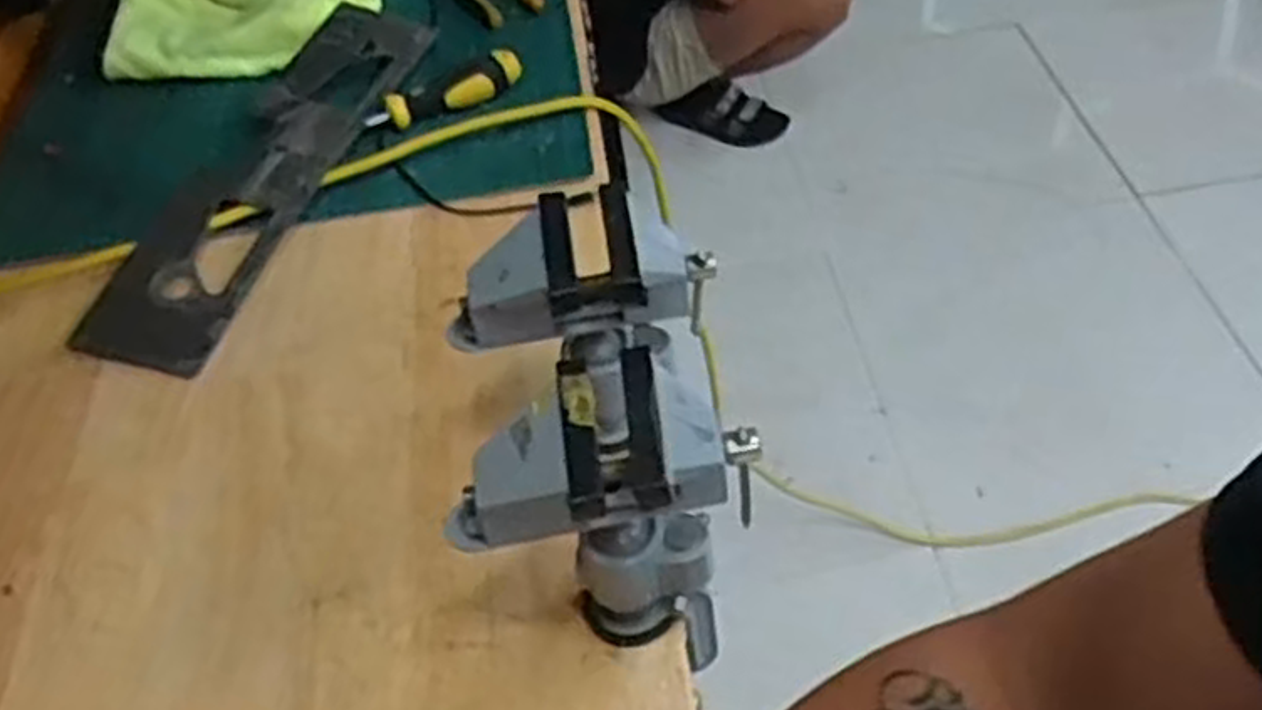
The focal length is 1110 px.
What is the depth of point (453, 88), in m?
0.873
